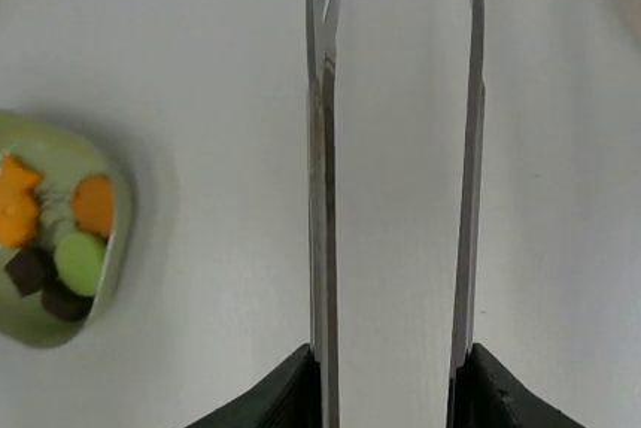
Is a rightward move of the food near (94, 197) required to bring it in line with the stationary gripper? yep
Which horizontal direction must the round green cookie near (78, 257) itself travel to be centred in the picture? right
